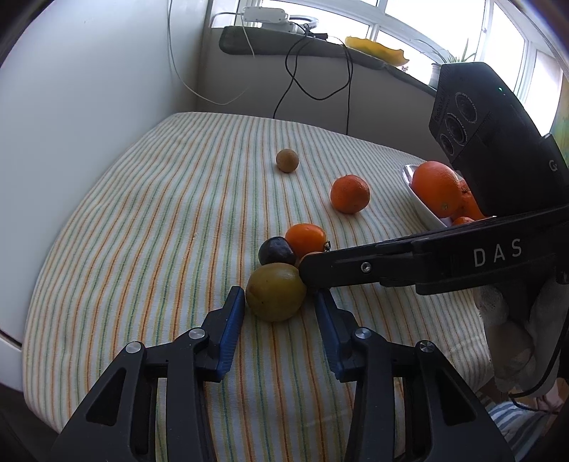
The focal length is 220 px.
[INFO] the small glossy orange fruit @ (x=306, y=239) distance from the dark plum @ (x=276, y=251) (mm): 23
[INFO] depth reading for the striped tablecloth @ (x=149, y=220) (mm): 144
[INFO] the white dish @ (x=419, y=206) depth value (mm): 187
[INFO] point (x=332, y=106) to the white dish @ (x=419, y=206) dist (mm): 427
[INFO] the dark plum @ (x=276, y=251) distance from viewpoint (mm): 127
